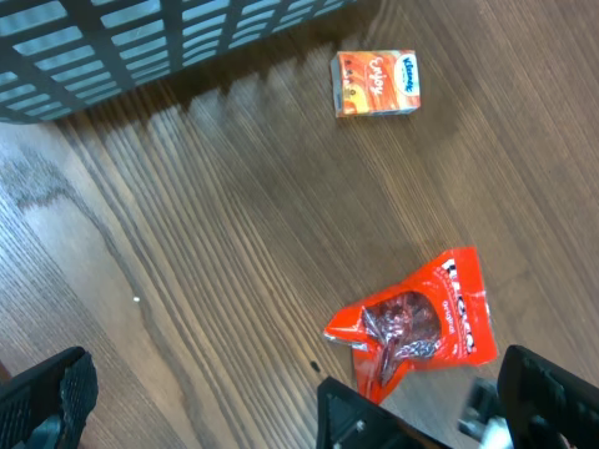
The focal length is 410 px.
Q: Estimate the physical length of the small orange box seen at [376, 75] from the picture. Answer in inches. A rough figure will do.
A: About 3 in.
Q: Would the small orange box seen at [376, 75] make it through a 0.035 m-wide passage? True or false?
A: False.
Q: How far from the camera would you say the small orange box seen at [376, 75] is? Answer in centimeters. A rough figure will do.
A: About 35 cm.
